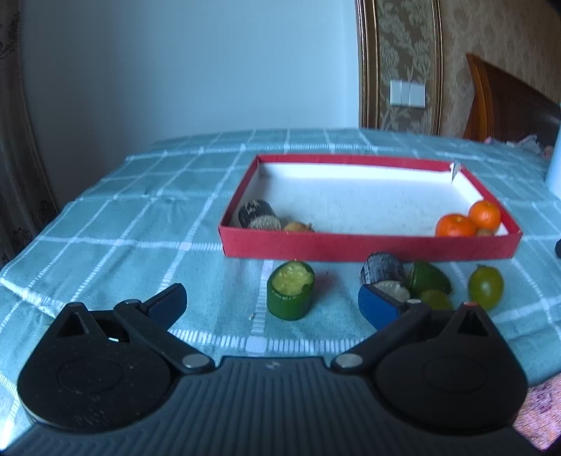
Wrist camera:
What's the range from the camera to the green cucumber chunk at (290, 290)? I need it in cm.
Depth: 16.4 cm.
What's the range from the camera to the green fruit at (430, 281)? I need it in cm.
Depth: 16.0 cm.
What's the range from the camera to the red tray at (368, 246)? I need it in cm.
Depth: 20.1 cm.
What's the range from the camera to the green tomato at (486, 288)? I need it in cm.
Depth: 14.5 cm.
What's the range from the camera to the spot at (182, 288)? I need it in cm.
Depth: 12.5 cm.
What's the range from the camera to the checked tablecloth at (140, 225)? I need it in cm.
Depth: 29.2 cm.
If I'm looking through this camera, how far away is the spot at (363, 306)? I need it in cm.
I'd estimate 12.8 cm.
